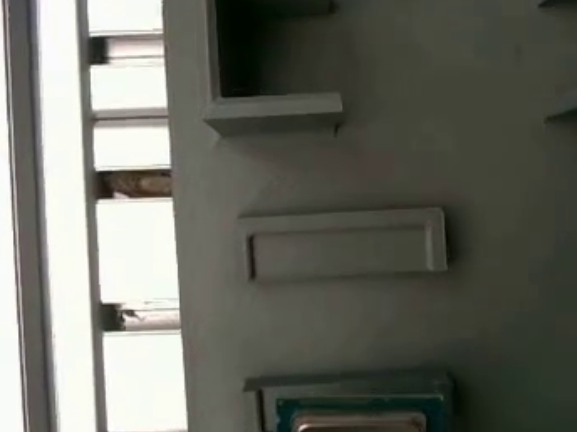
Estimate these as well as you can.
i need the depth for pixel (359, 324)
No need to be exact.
Pixel (359, 324) sits about 8 inches away.
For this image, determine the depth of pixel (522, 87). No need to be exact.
Roughly 7 inches from the viewpoint.
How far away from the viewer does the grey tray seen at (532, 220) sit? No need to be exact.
8 inches from the camera.
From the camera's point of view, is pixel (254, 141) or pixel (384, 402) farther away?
It's pixel (254, 141).
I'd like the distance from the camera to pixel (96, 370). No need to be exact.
It's roughly 8 inches from the lens.
